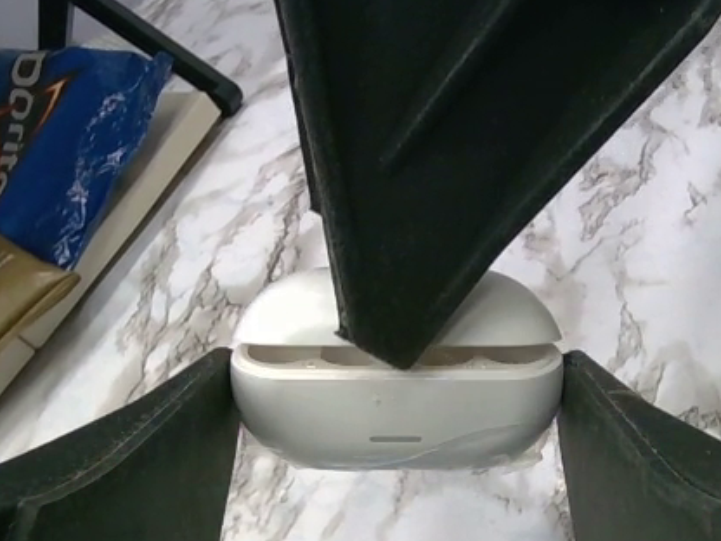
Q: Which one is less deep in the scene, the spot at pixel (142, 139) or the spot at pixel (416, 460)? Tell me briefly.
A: Should be the spot at pixel (416, 460).
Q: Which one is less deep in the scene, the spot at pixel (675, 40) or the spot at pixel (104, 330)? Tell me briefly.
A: Should be the spot at pixel (675, 40).
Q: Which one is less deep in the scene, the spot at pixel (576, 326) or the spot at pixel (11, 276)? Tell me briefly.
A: Should be the spot at pixel (576, 326).
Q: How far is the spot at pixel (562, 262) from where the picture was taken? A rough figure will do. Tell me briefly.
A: Maybe 380 mm.
